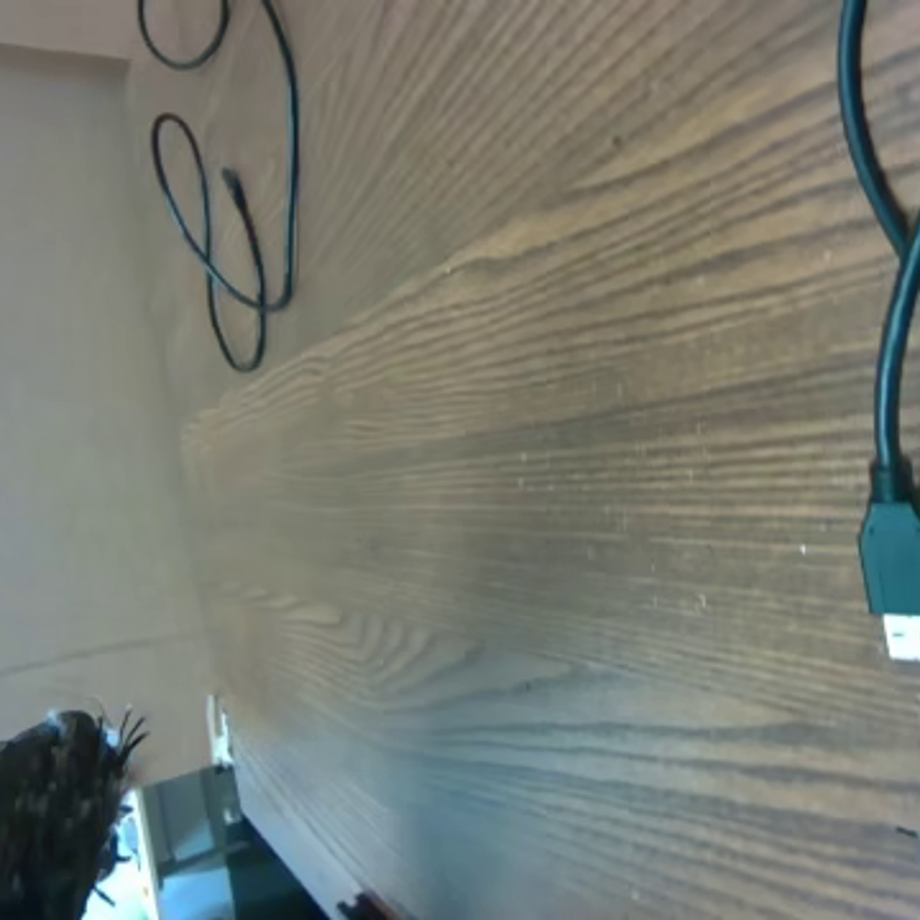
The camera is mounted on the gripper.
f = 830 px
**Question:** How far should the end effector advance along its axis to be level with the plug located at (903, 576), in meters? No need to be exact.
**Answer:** Around 0.07 m.

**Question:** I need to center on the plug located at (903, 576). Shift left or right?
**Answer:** Right.

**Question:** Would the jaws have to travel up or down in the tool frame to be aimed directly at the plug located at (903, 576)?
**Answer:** Down.

